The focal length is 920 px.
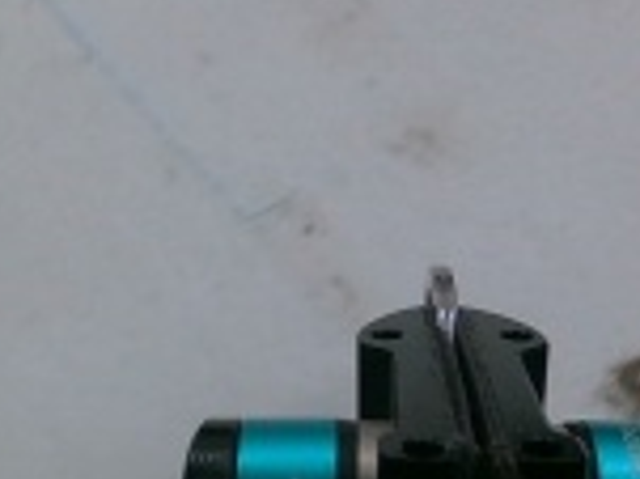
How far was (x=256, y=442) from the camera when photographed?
0.09m

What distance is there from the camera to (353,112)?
0.21m

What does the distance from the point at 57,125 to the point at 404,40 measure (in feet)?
0.27

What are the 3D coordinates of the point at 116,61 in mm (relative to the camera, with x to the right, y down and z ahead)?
(-46, -40, 219)

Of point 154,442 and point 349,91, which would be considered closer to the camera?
point 154,442

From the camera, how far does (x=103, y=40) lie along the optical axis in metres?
0.22

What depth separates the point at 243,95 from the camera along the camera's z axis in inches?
8.40

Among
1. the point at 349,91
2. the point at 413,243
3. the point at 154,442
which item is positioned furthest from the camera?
the point at 349,91

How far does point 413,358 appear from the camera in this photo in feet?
0.33

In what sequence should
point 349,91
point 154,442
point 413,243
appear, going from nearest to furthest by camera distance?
point 154,442 < point 413,243 < point 349,91

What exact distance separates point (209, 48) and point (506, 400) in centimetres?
15.2

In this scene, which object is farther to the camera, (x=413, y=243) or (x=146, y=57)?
(x=146, y=57)

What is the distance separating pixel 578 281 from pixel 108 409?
96 millimetres

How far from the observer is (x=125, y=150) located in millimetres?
204

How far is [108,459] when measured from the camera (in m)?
0.16

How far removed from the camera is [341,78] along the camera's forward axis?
21.7 cm

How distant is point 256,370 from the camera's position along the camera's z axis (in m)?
0.17

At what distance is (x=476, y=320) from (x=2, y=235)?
0.371 feet

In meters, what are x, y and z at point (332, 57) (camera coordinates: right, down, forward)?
(0.003, -0.042, 0.221)

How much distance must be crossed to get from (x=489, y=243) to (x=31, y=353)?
94mm

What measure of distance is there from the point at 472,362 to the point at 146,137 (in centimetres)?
12.6

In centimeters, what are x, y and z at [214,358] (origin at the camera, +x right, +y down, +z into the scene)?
(-2.0, 2.3, 17.6)
